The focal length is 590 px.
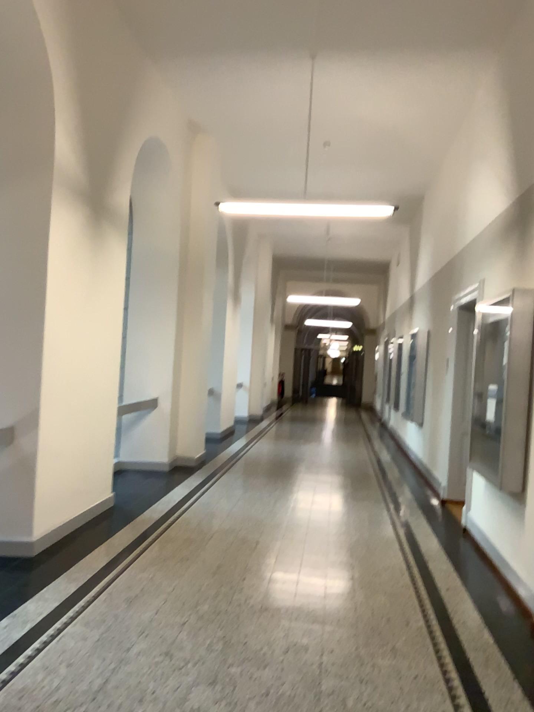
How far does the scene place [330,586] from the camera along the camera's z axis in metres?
4.09

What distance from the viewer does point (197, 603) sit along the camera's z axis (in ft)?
12.1

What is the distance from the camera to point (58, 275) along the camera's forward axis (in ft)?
15.1

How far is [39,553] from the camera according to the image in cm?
451

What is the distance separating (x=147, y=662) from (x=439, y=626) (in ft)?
5.76

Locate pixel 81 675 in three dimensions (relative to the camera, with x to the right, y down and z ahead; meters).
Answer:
(-0.89, 1.53, 2.82)

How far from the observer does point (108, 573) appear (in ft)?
13.4

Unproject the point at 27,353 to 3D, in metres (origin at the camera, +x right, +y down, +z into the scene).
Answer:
(-1.78, -0.01, 4.41)

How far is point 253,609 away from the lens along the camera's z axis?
12.0 feet

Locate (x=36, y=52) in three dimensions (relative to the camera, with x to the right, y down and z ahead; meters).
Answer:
(-1.66, -2.15, 4.25)

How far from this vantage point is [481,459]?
4.87 m

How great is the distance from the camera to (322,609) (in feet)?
12.2

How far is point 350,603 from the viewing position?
3.84 metres

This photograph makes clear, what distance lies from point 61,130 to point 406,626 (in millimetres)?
4195

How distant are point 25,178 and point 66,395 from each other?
1698 millimetres

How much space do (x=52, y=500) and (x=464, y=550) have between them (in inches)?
132
